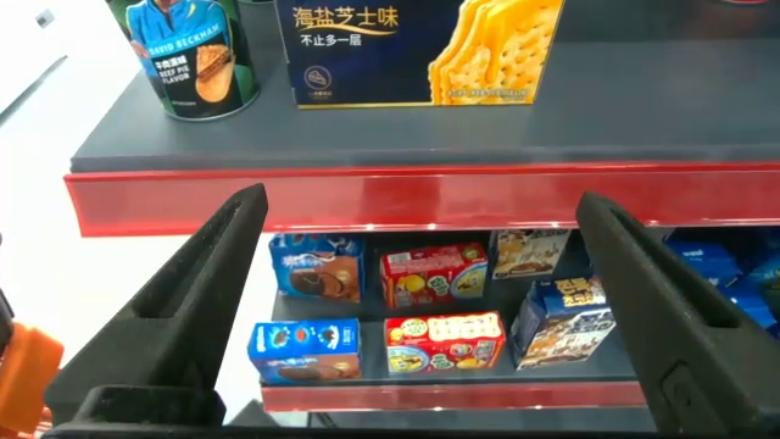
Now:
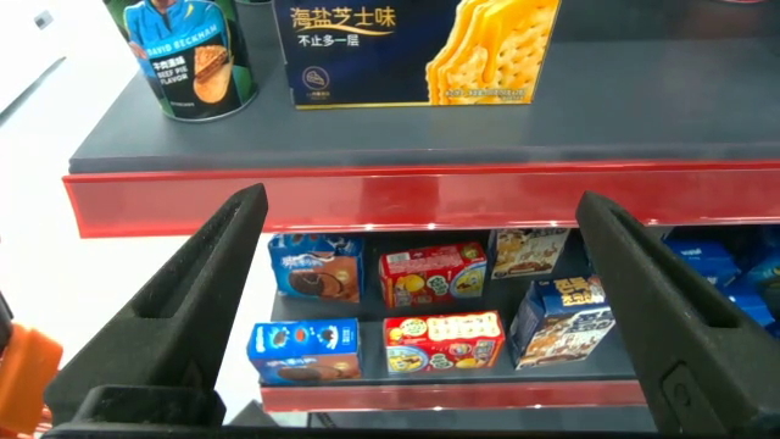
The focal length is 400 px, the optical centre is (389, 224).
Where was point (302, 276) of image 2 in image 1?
[303, 275]
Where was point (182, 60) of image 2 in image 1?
[184, 59]
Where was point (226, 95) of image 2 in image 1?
[228, 94]
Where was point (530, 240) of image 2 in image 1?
[531, 241]
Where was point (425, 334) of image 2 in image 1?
[426, 334]
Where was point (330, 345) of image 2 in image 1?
[331, 345]
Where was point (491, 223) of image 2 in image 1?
[492, 224]
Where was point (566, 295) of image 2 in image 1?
[567, 296]
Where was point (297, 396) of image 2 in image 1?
[298, 396]
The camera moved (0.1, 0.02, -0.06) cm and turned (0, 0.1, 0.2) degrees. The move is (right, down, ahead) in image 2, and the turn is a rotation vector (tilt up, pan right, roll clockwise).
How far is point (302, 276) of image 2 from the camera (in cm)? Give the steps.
In image 1: (303, 275)
Lens distortion: small
Corrected for the turn = (303, 275) rotated by (0, -0.1, -0.2) degrees = (302, 275)
Parallax in y = 275 - 276 = -1 px, too small to triangulate
Estimated depth: about 62.0 cm
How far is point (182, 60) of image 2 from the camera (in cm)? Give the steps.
In image 1: (184, 59)
Lens distortion: small
Corrected for the turn = (184, 59) rotated by (0, -0.1, -0.2) degrees = (183, 60)
Parallax in x = 183 - 182 = 1 px, too small to triangulate
Estimated depth: about 24.7 cm
